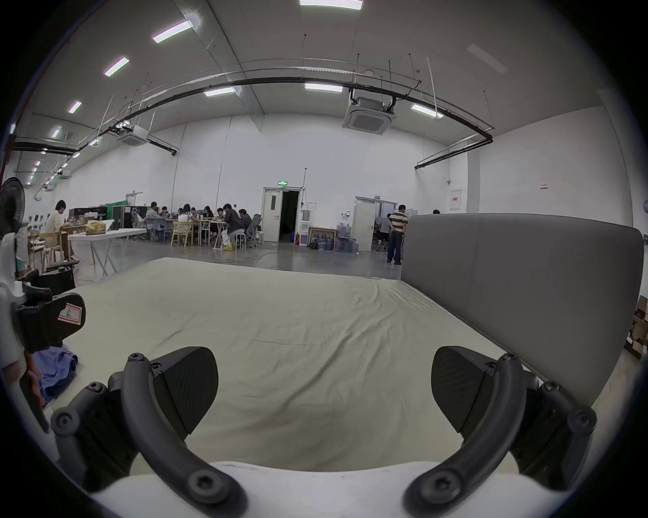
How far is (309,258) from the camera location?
5.021 metres

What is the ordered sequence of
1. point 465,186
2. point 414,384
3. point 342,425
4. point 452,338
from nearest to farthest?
point 342,425, point 414,384, point 452,338, point 465,186

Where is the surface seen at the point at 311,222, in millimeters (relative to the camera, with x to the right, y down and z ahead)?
(-494, -1418, 7305)

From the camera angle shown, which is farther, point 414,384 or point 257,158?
point 257,158

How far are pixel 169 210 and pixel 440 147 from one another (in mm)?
12644

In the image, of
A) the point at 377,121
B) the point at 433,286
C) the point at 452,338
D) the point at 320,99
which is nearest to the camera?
the point at 452,338

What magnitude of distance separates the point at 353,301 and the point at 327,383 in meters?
0.553

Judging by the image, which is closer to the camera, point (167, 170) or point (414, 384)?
point (414, 384)

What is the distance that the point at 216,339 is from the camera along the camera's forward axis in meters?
0.477

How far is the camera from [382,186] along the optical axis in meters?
7.168

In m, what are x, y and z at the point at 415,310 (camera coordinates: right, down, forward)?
(0.448, 0.248, 0.846)

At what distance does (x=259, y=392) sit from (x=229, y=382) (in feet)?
0.239

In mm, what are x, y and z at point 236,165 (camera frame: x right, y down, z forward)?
(-3505, -3776, 6610)

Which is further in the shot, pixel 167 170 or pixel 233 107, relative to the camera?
pixel 167 170

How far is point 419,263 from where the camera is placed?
1174 millimetres

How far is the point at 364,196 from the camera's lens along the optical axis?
721.3 centimetres

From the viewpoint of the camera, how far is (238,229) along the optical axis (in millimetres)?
4676

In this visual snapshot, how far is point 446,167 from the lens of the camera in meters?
7.051

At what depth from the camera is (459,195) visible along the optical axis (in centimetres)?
648.4

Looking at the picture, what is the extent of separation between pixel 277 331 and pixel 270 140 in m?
7.998

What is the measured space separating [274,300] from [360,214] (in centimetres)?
700.8

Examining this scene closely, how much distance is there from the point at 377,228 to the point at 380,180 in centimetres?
202.2

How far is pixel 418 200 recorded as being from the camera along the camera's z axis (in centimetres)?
732.7
